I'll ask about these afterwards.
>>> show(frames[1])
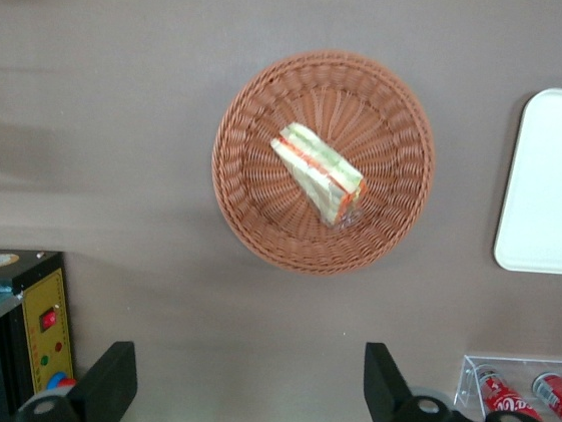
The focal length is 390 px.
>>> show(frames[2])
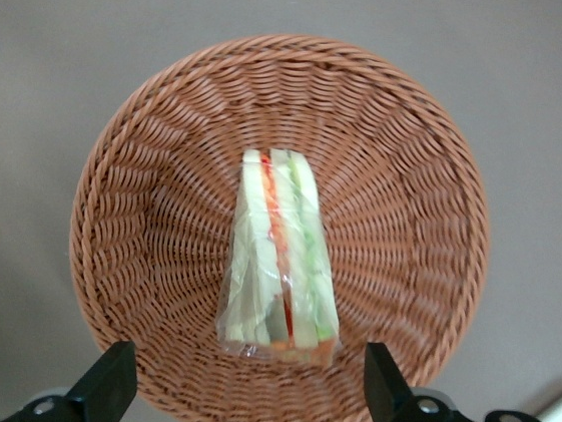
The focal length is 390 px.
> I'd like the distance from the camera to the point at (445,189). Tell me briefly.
Estimated at 28 centimeters.
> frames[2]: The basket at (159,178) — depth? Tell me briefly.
Estimated at 30 centimeters.
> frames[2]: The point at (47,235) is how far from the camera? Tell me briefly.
I'd estimate 32 centimeters.
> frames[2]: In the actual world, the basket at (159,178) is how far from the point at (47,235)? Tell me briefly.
Roughly 11 centimeters.
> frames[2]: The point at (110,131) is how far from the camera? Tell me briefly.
Maybe 25 centimeters.
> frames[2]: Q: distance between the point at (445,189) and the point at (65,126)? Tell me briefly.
~30 centimeters
